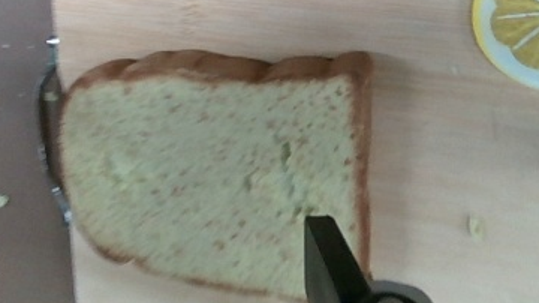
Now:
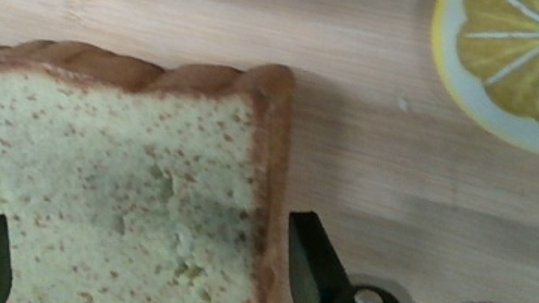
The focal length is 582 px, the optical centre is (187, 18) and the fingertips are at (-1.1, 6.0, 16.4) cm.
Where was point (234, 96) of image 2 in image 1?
[337, 77]
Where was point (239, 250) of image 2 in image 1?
[344, 189]
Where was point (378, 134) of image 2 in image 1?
[436, 92]
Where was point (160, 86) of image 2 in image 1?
[278, 76]
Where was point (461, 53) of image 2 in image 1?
[494, 30]
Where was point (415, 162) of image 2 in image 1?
[464, 110]
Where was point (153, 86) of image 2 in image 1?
[271, 76]
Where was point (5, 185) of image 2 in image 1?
[145, 167]
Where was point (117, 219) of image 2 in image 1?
[244, 180]
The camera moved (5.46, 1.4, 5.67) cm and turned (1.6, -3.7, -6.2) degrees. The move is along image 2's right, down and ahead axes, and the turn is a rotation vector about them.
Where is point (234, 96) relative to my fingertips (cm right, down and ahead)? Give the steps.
In image 1: (337, 77)
Lens distortion: small
Corrected for the turn = (337, 77) rotated by (-1.6, 3.7, 6.2) degrees = (370, 113)
Parallax in x = 370 - 234 = 136 px
Pixels from centre = 370 - 187 = 183 px
Depth = (focal length * move right - pixels from centre * move ahead) / parallax = (582 * 5.46 - 183 * 5.67) / 136 = (3177.72 - 1037.61) / 136 = 2140.11 / 136 = 15.7 cm
Right of the camera = (x - centre x) * depth / focal length = (234 - 187) * 15.7 / 582 = 1.3 cm
Down from the camera = (y - centre y) * depth / focal length = (96 - 18) * 15.7 / 582 = 2.1 cm
Offset = (right, down, depth) - fingertips = (1.3, 2.1, 15.7) - (-1.1, 6.0, 16.4) = (2.4, -3.9, -0.7) cm
Would closing now pinch that exact spot? no
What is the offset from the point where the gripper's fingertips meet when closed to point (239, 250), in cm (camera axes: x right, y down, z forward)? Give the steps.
In image 1: (344, 189)
Lens distortion: small
Corrected for the turn = (344, 189) rotated by (-1.6, 3.7, 6.2) degrees = (366, 229)
Parallax in x = 366 - 239 = 127 px
Pixels from centre = 366 - 187 = 179 px
Depth = (focal length * move right - pixels from centre * move ahead) / parallax = (582 * 5.46 - 179 * 5.67) / 127 = (3177.72 - 1014.93) / 127 = 2162.79 / 127 = 17.0 cm
Right of the camera = (x - centre x) * depth / focal length = (239 - 187) * 17.0 / 582 = 1.5 cm
Down from the camera = (y - centre y) * depth / focal length = (250 - 18) * 17.0 / 582 = 6.8 cm
Offset = (right, down, depth) - fingertips = (1.5, 6.8, 17.0) - (-1.1, 6.0, 16.4) = (2.6, 0.8, 0.6) cm
Would closing now pinch that exact spot? maybe
